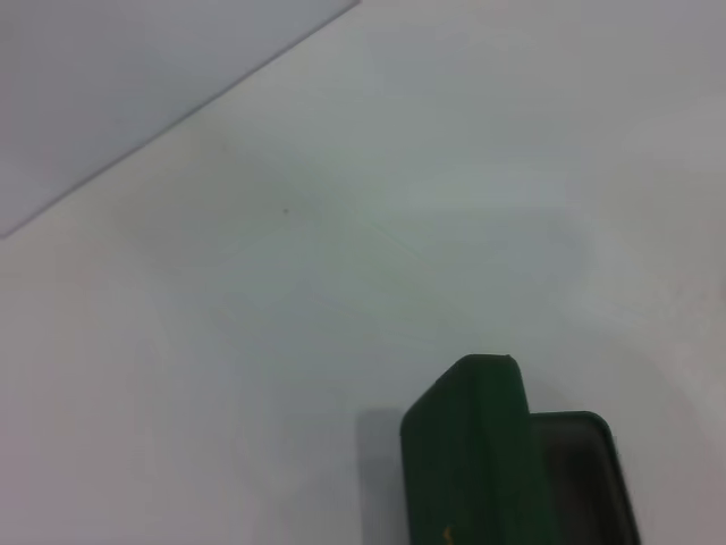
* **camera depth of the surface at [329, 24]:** 38.9 cm
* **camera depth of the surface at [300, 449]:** 27.0 cm
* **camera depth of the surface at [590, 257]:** 31.6 cm
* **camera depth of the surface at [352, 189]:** 33.4 cm
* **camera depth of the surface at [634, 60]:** 38.0 cm
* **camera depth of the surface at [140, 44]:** 30.2 cm
